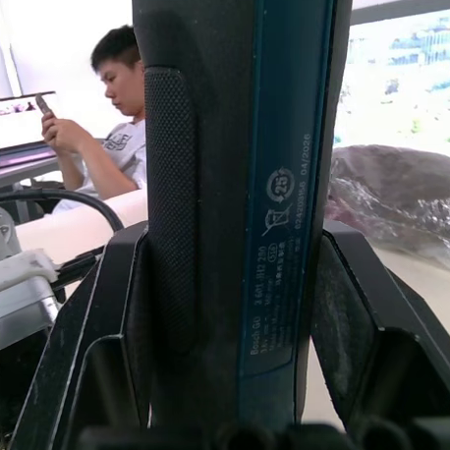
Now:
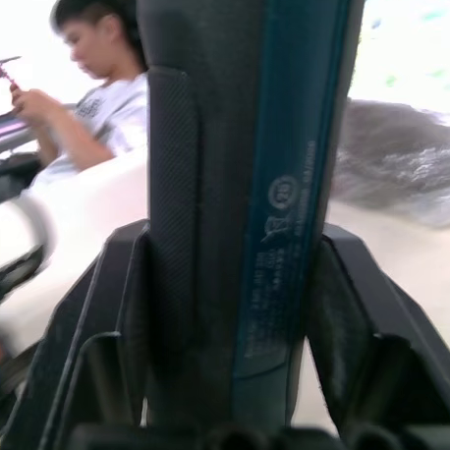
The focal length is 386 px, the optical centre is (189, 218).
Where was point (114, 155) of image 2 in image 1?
[138, 187]
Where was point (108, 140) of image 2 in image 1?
[133, 173]
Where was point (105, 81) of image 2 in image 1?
[134, 117]
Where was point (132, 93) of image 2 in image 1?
hidden
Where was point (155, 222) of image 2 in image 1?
on the gripper
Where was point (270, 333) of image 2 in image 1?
on the gripper
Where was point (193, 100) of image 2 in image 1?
on the gripper
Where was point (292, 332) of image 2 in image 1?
on the gripper
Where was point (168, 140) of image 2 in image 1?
on the gripper
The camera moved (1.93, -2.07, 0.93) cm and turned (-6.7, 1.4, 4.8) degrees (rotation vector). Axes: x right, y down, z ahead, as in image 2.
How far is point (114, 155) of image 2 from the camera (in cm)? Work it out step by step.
Match in image 1: (138, 187)
Lens distortion: small
Without the rotation = (138, 187) rotated by (6.7, -1.4, -4.8) degrees = (123, 146)
Shift in x = 123 - 114 = 9 px, too small to triangulate
Depth by eye ≈ 88.1 cm
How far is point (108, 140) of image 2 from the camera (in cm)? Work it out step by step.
Match in image 1: (133, 173)
Lens distortion: small
Without the rotation = (133, 173) rotated by (6.7, -1.4, -4.8) degrees = (117, 132)
Shift in x = 117 - 108 = 9 px, too small to triangulate
Depth by eye ≈ 89.9 cm
